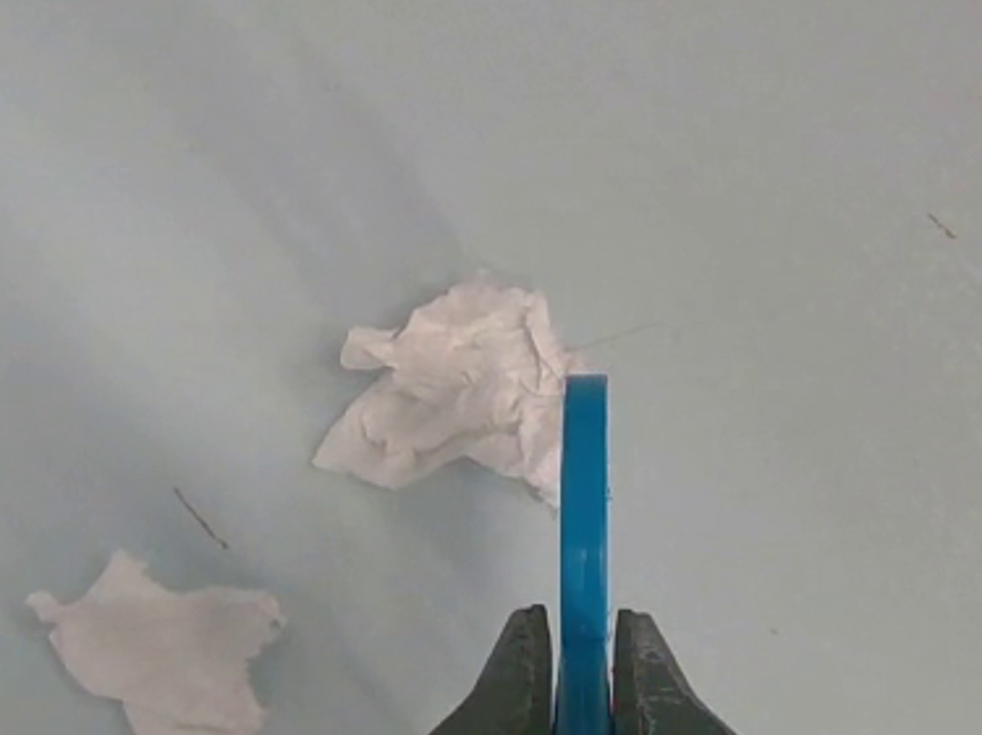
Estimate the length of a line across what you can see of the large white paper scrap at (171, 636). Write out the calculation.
Actual size ~ 6.9 cm
Opposite edges: (108, 566), (257, 731)
Apparent size = sqrt((257 - 108)**2 + (731 - 566)**2) = 222 px
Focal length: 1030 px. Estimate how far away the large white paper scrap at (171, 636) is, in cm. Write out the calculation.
Distance = focal length * actual size / apparent size = 1030 * 6.9 / 222 = 32.0 cm
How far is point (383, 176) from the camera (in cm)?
30.5
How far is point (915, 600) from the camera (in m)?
0.301
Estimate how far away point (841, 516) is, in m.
0.301
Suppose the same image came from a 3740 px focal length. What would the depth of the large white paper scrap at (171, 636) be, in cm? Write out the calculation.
Distance = focal length * actual size / apparent size = 3740 * 6.9 / 222 = 116.2 cm
